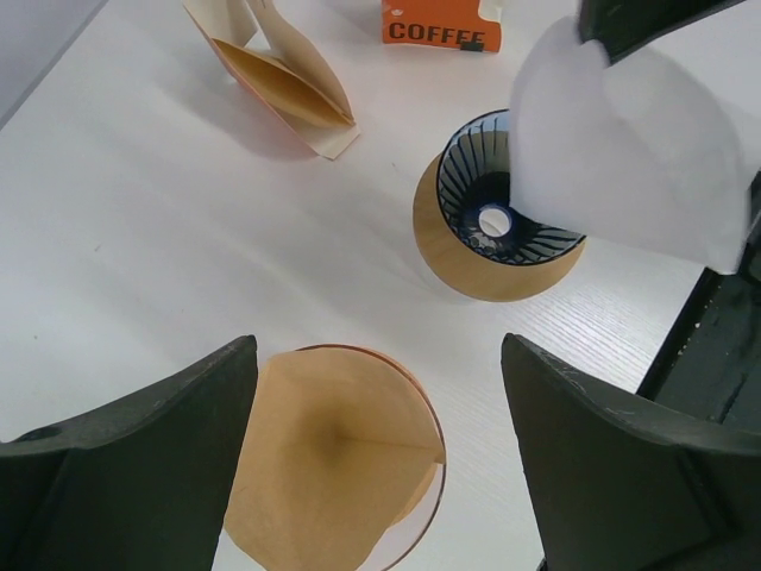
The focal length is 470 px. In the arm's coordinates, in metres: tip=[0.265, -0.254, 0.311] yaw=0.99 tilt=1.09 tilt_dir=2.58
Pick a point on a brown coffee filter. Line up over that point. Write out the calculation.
Brown coffee filter: pixel (341, 451)
Where the gripper would land: (388, 359)
Gap right in the image ≈ -0.033 m
Gap up in the image ≈ -0.053 m
Image right, in the arm's axes = (cos(yaw), sin(yaw)) = (cos(0.99), sin(0.99)) = (0.549, 0.836)
Image up, in the arm's axes = (-sin(yaw), cos(yaw)) = (-0.836, 0.549)
Move = gap right × image right + gap up × image up = -0.033 × (0.549, 0.836) + (-0.053) × (-0.836, 0.549) = (0.026, -0.057) m
Target = tip + move = (0.265, -0.254) + (0.026, -0.057) = (0.291, -0.311) m
Distance to move = √(0.026² + (-0.057)²) = 0.063 m
Lined up to begin with (within 0.02 m)? 0.063 ≥ 0.02, so no
